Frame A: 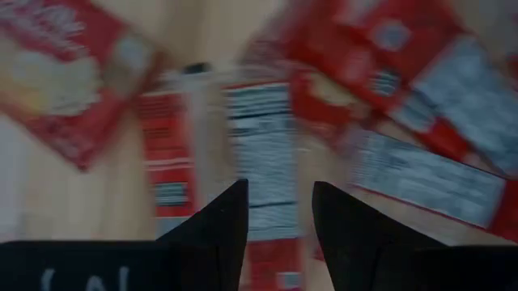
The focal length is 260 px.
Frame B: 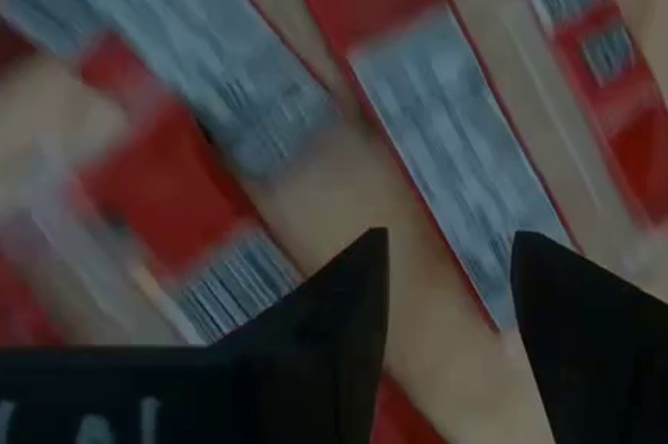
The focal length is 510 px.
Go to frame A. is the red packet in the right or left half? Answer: left
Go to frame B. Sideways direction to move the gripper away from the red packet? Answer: left
